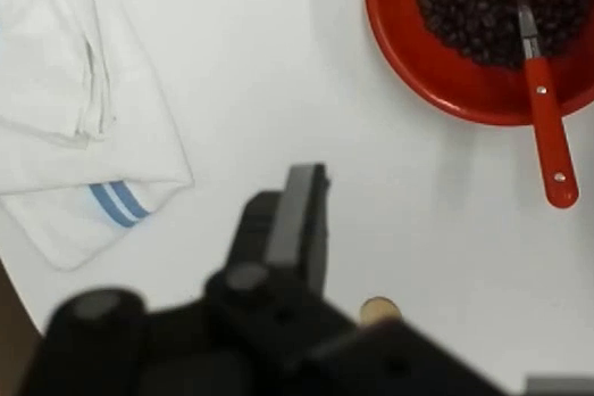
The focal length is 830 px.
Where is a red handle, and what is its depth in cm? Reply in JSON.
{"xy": [561, 191], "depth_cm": 44.4}
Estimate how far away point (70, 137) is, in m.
0.602
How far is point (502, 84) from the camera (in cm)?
51.0
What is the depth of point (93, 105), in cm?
59.8
